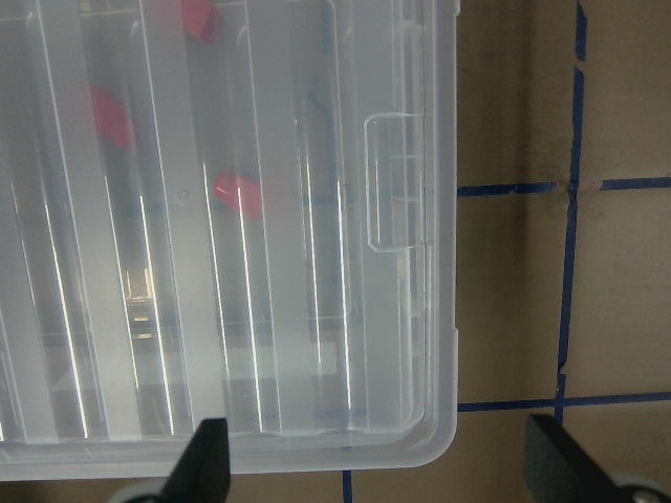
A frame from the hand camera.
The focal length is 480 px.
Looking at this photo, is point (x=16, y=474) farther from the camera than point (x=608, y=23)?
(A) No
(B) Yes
(A)
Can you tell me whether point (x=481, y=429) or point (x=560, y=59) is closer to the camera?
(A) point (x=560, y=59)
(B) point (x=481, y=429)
(A)
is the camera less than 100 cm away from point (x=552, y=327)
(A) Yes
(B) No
(A)
